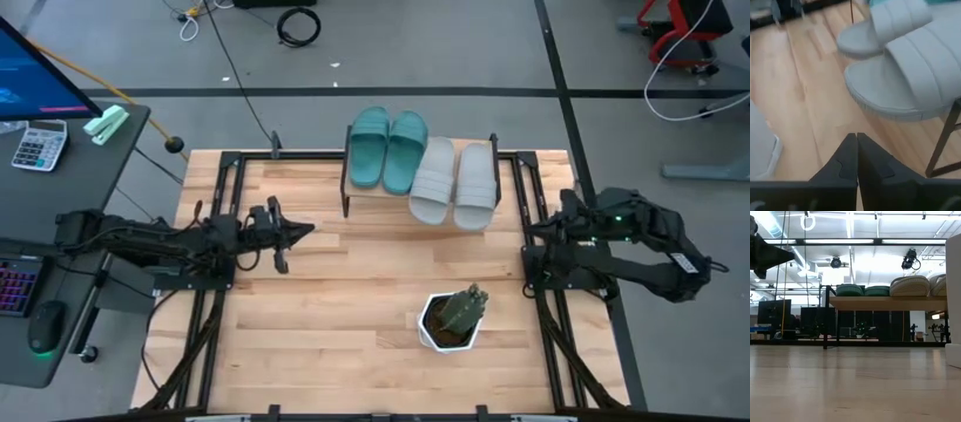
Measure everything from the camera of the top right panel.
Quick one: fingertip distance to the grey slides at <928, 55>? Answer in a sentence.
Right now, the grey slides at <928, 55> is 12.7 cm from the gripper tips.

